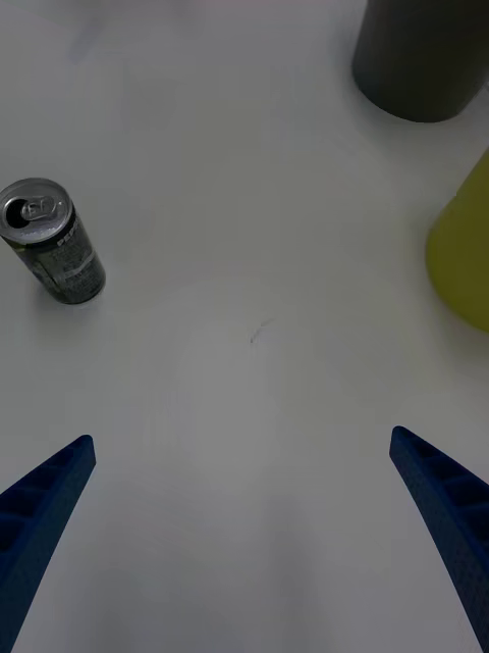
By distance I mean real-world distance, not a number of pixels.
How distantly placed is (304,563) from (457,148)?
471 mm

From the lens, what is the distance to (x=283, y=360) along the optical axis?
34.7 centimetres

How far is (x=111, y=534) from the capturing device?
28.6cm

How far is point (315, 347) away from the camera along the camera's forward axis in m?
0.355

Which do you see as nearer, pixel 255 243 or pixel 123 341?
pixel 123 341

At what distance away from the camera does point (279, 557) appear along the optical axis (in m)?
0.292

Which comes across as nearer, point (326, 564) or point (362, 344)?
point (326, 564)

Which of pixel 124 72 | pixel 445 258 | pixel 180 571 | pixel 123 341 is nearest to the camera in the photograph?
pixel 180 571

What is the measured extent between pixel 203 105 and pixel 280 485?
398 millimetres

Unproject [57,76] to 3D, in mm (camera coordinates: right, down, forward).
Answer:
(-201, -279, 435)

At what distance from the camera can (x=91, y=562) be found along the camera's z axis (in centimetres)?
27.8

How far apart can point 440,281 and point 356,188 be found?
0.436 feet

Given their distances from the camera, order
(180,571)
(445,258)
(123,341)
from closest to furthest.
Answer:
(180,571) < (123,341) < (445,258)

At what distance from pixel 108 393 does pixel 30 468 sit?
7.7cm

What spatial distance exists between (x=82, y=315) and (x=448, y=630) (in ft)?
1.222

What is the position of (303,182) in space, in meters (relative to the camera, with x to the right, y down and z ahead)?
(0.066, -0.155, 0.420)

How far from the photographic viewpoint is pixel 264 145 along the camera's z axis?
0.432 meters

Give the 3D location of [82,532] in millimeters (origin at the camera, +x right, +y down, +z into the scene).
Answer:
(-114, 145, 285)

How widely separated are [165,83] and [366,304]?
1.091 feet

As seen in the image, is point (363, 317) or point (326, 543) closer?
point (326, 543)

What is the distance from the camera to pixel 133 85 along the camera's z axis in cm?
44.1

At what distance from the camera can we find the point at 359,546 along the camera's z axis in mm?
302

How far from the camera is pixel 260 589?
283 mm
